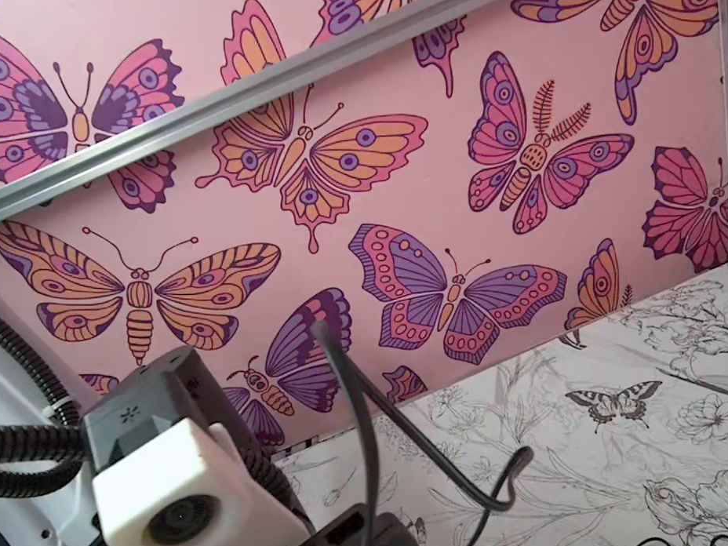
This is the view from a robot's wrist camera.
Quick one: depth of the point at [518, 15]? (in centimetres)
Approx. 61.5cm.

So how far away from us is the point at [166, 197] in this picture? (in centimetres)
Approx. 62.9cm.

how far away is the point at [707, 538] from the camera in this shot
(in centimetres)
Approx. 37.7cm.

Given the point at [670, 425] and the point at [29, 133], return the one farther from the camera.
The point at [29, 133].

Q: distance between the point at [670, 425] and the point at [166, 197]? (in centimetres)
Approx. 57.4cm.

For this image, determine the depth of the point at [610, 167]. (in centimetres)
Approx. 68.1cm.

